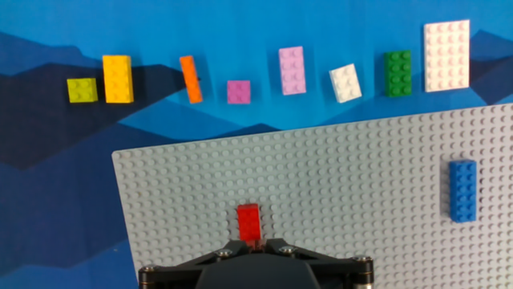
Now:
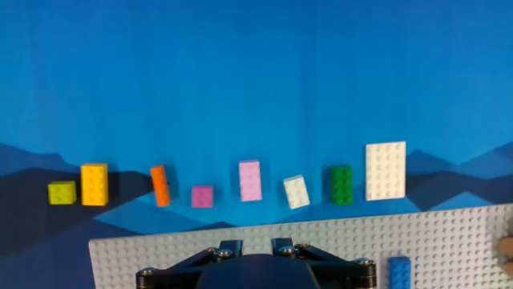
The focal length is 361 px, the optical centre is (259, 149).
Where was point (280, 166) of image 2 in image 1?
[326, 54]
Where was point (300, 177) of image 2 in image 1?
[350, 65]
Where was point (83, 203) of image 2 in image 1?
[107, 101]
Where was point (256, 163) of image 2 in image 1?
[299, 48]
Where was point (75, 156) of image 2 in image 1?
[94, 47]
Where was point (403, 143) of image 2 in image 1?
[467, 21]
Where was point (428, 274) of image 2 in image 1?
[495, 179]
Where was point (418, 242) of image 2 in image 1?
[482, 142]
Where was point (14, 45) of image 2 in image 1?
out of view
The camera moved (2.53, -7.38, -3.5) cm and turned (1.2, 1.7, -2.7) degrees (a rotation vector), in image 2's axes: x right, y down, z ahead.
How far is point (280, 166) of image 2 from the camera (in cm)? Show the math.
Match in image 1: (326, 54)
Lens distortion: small
Corrected for the turn = (326, 54) rotated by (-1.2, -1.7, 2.7) degrees = (319, 65)
Parallax in y = 65 - 166 = -101 px
Pixels from centre = 65 - 149 = -84 px
Depth = (focal length * move down - pixels from centre * move ahead) / parallax = (361 * (-7.38) - (-84) * (-3.5)) / (-101) = (-2664.18 - 294) / (-101) = -2958.18 / (-101) = 29.3 cm
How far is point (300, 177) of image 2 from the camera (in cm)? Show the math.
Match in image 1: (350, 65)
Lens distortion: small
Corrected for the turn = (350, 65) rotated by (-1.2, -1.7, 2.7) degrees = (342, 78)
Parallax in y = 78 - 177 = -99 px
Pixels from centre = 78 - 149 = -71 px
Depth = (focal length * move down - pixels from centre * move ahead) / parallax = (361 * (-7.38) - (-71) * (-3.5)) / (-99) = (-2664.18 - 248.5) / (-99) = -2912.68 / (-99) = 29.4 cm
